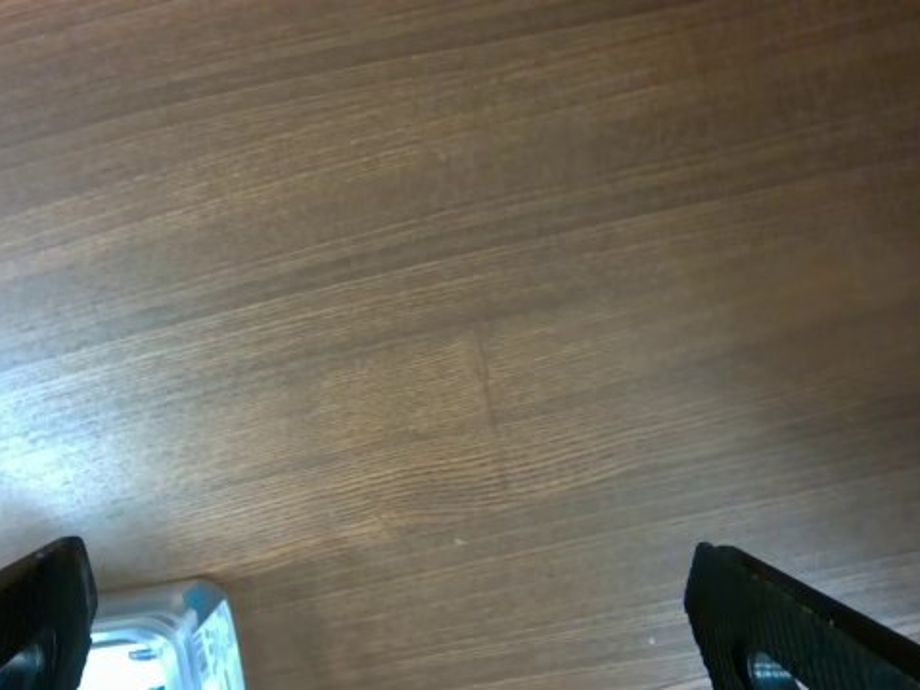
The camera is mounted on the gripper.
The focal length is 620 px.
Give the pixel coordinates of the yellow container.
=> no yellow container in view
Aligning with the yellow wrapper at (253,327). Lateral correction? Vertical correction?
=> yellow wrapper not visible
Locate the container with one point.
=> (173,643)
